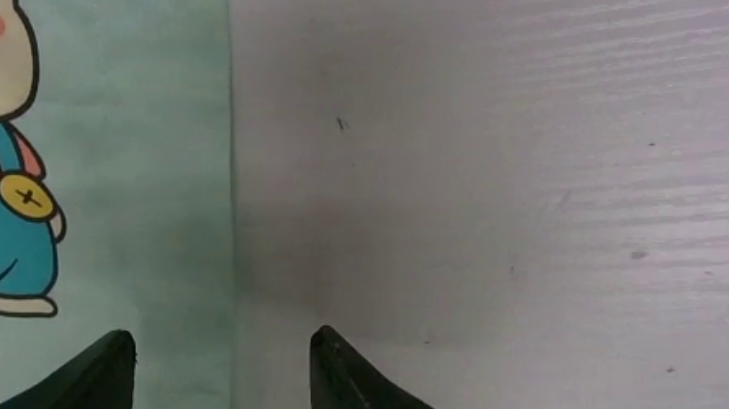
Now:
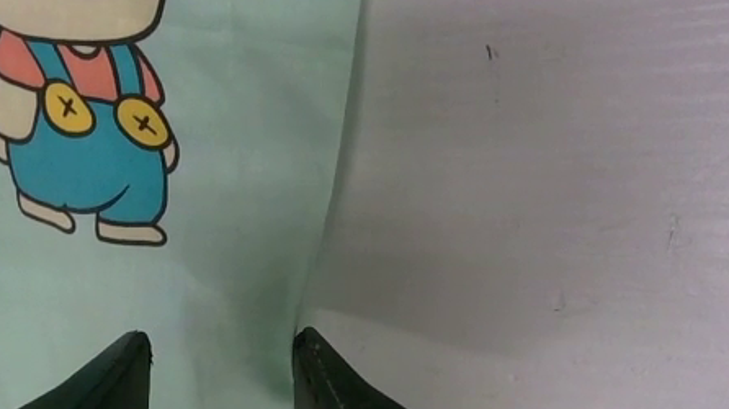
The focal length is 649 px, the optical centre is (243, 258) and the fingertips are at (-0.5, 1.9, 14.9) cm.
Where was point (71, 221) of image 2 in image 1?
out of view
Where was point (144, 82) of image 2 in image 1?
[23, 158]
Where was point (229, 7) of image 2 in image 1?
[103, 83]
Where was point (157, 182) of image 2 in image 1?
[47, 252]
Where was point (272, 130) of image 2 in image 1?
[154, 195]
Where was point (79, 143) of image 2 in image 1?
out of view
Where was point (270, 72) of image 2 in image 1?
[150, 141]
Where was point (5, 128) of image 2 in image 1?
out of view
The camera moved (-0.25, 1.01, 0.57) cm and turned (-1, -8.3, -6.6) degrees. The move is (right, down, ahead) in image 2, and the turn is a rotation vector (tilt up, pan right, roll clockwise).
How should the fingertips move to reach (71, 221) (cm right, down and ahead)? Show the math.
Match in image 1: out of view, so can't triangulate
Depth by eye ≈ 18.1 cm
Right of the camera = (x - centre x) × depth / focal length = (71 - 243) × 18.1 / 649 = -4.8 cm
Down from the camera = (y - centre y) × depth / focal length = (221 - 258) × 18.1 / 649 = -1.0 cm
Offset = (right, down, depth) - fingertips = (-4.8, -1.0, 18.1) - (-0.5, 1.9, 14.9) = (-4.3, -2.9, 3.2) cm
Between the fingers? no
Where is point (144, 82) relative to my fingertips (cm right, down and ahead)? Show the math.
Match in image 1: (23, 158)
Lens distortion: small
With the camera's turn undone = (23, 158) rotated by (1, 8.3, 6.6) degrees = (136, 132)
Shift in y = 132 - 82 = 50 px
Pixels from centre = 132 - 258 = -126 px
Depth = (focal length × move down - pixels from centre × move ahead) / shift = (649 × 1.01 - (-126) × 0.57) / 50 = (655.49 - (-71.82)) / 50 = 727.31 / 50 = 14.5 cm
Right of the camera = (x - centre x) × depth / focal length = (144 - 243) × 14.5 / 649 = -2.2 cm
Down from the camera = (y - centre y) × depth / focal length = (82 - 258) × 14.5 / 649 = -3.9 cm
Offset = (right, down, depth) - fingertips = (-2.2, -3.9, 14.5) - (-0.5, 1.9, 14.9) = (-1.7, -5.8, -0.4) cm
Between the fingers? no
